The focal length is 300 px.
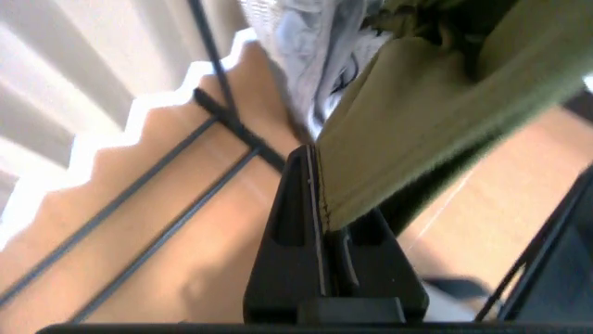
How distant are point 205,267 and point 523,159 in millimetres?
864

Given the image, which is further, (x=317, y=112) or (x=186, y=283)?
(x=186, y=283)

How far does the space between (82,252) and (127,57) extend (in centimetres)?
49.0

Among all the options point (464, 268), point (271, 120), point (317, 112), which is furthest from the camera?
point (271, 120)

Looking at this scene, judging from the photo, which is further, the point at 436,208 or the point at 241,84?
the point at 241,84

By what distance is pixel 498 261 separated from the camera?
68.3cm

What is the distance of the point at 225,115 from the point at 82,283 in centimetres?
53.9

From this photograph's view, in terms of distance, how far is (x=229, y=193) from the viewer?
79.0cm

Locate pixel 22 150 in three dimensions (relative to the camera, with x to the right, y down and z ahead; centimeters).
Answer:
(-59.9, -3.1, 67.5)

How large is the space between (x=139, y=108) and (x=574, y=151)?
1208 millimetres

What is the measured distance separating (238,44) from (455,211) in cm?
77.9

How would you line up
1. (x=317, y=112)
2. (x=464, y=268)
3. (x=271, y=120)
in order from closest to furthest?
(x=317, y=112), (x=464, y=268), (x=271, y=120)

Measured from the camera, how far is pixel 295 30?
14.69 inches

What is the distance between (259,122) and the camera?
0.863 metres

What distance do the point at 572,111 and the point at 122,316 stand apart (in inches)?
51.75

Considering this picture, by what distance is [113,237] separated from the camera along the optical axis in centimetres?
75.3

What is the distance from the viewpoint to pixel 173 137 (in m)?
0.858

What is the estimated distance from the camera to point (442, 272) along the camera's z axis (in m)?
0.678

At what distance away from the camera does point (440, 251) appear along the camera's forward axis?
0.699 m

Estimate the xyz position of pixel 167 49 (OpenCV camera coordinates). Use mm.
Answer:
(-322, -300, 789)

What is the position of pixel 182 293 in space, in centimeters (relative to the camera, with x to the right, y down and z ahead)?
(-25.0, 29.8, 69.8)

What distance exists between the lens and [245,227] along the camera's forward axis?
0.755 meters
